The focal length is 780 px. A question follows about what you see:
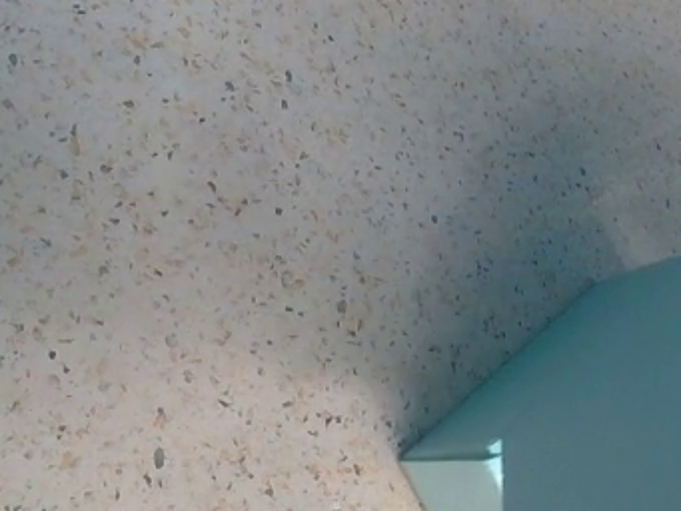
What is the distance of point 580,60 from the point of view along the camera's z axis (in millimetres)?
410

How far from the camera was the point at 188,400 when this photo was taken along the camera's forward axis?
22.2cm

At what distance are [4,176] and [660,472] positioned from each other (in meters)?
0.18

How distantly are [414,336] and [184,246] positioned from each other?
0.314ft

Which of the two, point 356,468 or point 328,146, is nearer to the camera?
point 356,468

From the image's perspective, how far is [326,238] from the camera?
0.891ft

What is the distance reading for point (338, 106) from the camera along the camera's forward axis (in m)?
0.29

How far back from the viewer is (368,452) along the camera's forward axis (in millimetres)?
259

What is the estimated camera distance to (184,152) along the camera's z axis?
243 mm

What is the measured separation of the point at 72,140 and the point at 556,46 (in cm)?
26.4

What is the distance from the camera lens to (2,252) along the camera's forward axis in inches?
7.80

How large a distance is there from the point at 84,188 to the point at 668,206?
320 mm

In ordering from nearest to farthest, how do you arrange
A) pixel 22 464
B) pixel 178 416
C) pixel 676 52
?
pixel 22 464
pixel 178 416
pixel 676 52

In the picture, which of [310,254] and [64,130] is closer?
[64,130]

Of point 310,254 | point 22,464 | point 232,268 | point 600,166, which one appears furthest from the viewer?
point 600,166

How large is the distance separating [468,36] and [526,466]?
20.4 centimetres

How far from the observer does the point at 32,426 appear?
0.627ft

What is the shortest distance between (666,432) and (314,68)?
16.9 cm

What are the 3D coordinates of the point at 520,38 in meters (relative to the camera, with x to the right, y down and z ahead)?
(0.083, -0.101, 0.379)

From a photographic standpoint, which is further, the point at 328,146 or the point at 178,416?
the point at 328,146

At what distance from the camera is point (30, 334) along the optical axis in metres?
0.20

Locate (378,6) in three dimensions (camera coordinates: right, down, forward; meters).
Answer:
(0.014, -0.100, 0.321)

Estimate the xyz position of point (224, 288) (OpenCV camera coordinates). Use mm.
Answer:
(-36, 10, 240)
